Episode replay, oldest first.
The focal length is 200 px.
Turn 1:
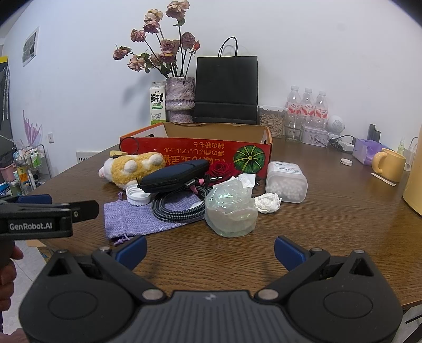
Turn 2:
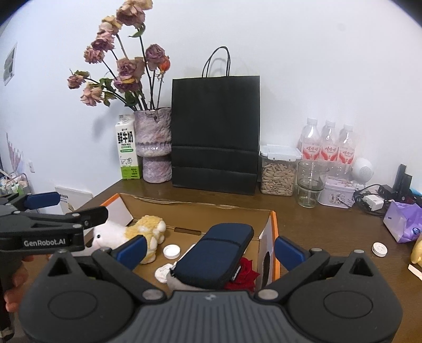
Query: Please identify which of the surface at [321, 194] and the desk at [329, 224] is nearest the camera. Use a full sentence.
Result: The surface at [321, 194] and the desk at [329, 224] differ in depth, and the closer of them is the desk at [329, 224].
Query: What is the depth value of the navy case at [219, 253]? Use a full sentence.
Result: Judging by eye, the navy case at [219, 253] is 23.1 cm from the camera.
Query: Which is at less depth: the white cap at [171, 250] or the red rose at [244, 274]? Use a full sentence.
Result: Of the white cap at [171, 250] and the red rose at [244, 274], the camera is closer to the red rose.
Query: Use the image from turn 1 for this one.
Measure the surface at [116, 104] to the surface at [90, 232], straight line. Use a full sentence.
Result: The segment joining the surface at [116, 104] and the surface at [90, 232] has a length of 100.3 cm.
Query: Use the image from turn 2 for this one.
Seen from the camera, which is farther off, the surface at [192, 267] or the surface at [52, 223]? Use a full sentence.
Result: Of the surface at [192, 267] and the surface at [52, 223], the camera is farther from the surface at [192, 267].
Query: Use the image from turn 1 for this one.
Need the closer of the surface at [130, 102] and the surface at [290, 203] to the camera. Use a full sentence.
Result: Comparing the surface at [130, 102] and the surface at [290, 203], the smaller distance from the camera belongs to the surface at [290, 203].
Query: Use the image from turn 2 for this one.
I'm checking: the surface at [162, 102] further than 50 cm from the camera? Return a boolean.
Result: True
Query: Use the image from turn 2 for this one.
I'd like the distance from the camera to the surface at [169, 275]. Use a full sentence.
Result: The distance between the camera and the surface at [169, 275] comes out to 23.8 cm.
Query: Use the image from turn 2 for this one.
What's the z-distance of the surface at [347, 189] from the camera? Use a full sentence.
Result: The surface at [347, 189] lies at roughly 45.1 cm from the camera.
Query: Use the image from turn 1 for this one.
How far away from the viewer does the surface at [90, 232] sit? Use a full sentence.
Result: The distance between the camera and the surface at [90, 232] comes out to 22.5 cm.
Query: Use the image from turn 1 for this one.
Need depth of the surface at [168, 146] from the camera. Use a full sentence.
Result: The estimated depth of the surface at [168, 146] from the camera is 38.5 cm.
